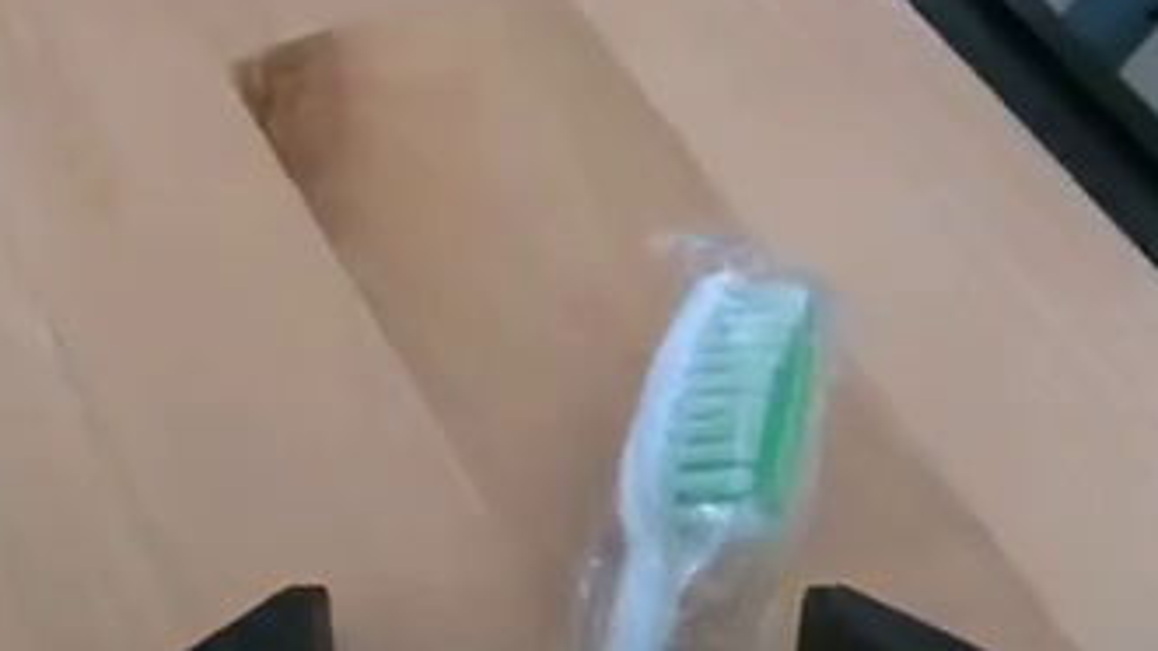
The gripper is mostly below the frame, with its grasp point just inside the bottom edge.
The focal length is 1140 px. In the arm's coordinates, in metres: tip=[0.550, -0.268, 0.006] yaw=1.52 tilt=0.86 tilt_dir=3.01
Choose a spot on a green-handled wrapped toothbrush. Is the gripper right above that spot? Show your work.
Green-handled wrapped toothbrush: pixel (673, 610)
Spot straight below the gripper: (558, 625)
Error right in the image ~ 0.010 m
Error up in the image ~ 0.001 m
Image right, in the arm's axes = (cos(yaw), sin(yaw)) = (cos(1.52), sin(1.52)) = (0.051, 0.999)
Image up, in the arm's axes = (-sin(yaw), cos(yaw)) = (-0.999, 0.051)
Move = error right * image right + error up * image up = 0.010 * (0.051, 0.999) + 0.001 * (-0.999, 0.051) = (0.000, 0.010) m
Target = tip + move = (0.550, -0.268) + (0.000, 0.010) = (0.550, -0.258) m
Length of the move = sqrt(0.000**2 + 0.010**2) = 0.010 m
Lined up (within 0.02 m)? 0.010 < 0.02, so yes
